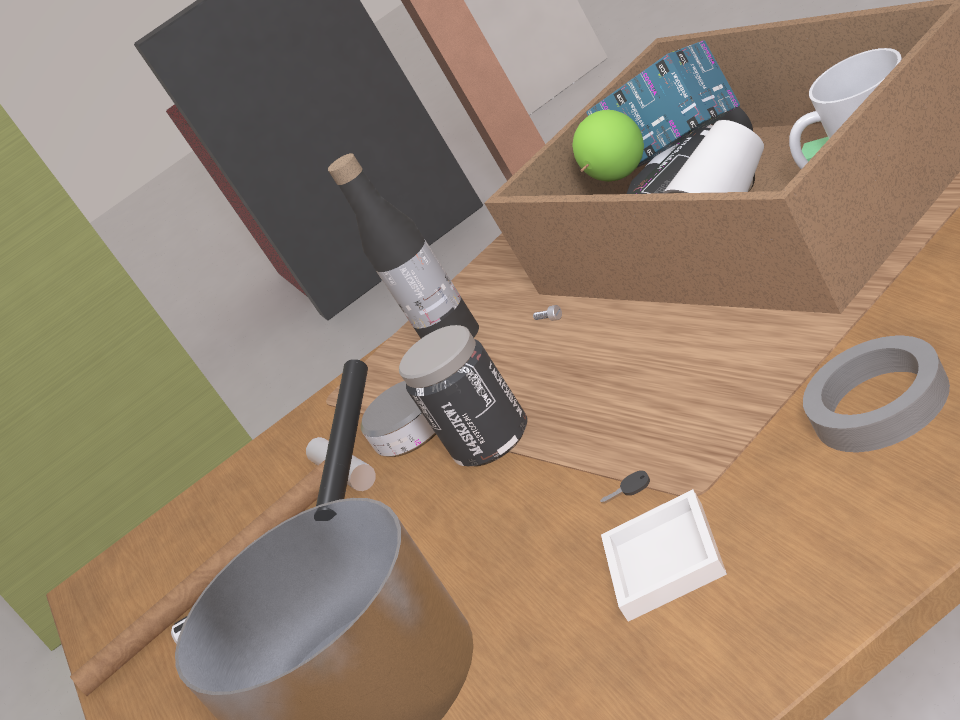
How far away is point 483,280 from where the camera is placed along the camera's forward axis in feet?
5.483

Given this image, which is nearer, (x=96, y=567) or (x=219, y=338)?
(x=96, y=567)

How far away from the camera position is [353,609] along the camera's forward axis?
49.34 inches

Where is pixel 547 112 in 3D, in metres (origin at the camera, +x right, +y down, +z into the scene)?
(0.186, -0.684, 4.125)

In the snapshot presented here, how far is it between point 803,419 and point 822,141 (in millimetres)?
382

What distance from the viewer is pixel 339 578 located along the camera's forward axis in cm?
123.8

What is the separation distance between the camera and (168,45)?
3406mm

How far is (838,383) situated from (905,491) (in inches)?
5.51

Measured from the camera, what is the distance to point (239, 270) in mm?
4384

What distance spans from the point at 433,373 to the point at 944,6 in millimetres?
565

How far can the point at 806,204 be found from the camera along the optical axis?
1.218m

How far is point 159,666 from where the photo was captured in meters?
1.366

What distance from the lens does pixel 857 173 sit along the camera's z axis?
4.113ft

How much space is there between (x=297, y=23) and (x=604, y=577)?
8.559 ft

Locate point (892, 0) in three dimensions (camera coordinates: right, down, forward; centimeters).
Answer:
(97.9, -85.3, 354.2)

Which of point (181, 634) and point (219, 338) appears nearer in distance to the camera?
point (181, 634)

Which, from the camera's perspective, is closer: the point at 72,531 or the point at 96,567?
the point at 96,567
